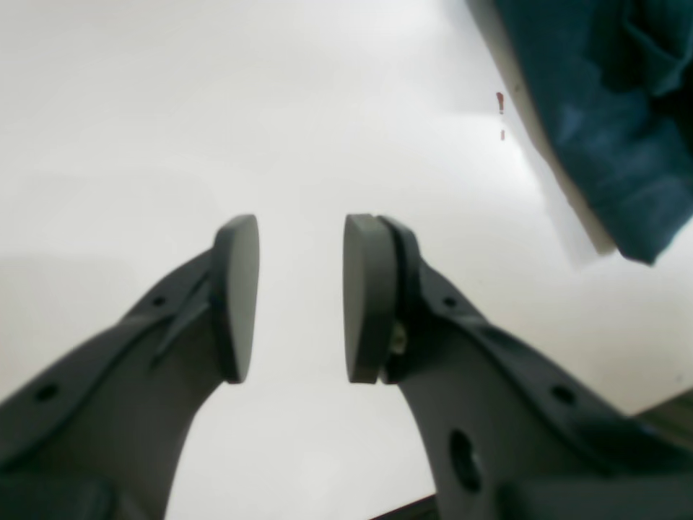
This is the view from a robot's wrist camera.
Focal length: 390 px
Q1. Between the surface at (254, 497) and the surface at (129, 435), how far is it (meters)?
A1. roughly 0.156 m

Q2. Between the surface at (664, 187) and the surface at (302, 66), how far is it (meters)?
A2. roughly 0.191 m

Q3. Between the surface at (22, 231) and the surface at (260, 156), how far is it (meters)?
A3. roughly 0.101 m

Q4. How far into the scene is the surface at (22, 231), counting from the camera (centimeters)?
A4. Around 14.5 cm.

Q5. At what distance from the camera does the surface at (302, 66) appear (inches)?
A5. Looks like 6.9 in.

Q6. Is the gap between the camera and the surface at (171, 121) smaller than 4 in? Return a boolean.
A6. False

